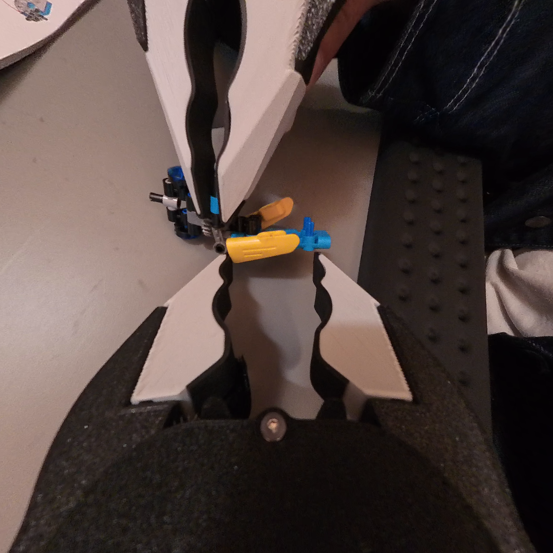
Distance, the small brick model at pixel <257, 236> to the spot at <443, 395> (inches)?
roughly 3.8 in
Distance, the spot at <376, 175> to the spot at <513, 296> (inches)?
roughly 7.5 in
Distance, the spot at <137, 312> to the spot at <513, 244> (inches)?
roughly 13.8 in
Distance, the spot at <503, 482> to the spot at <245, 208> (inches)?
roughly 6.5 in
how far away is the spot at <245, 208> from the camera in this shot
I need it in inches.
roughly 6.6 in
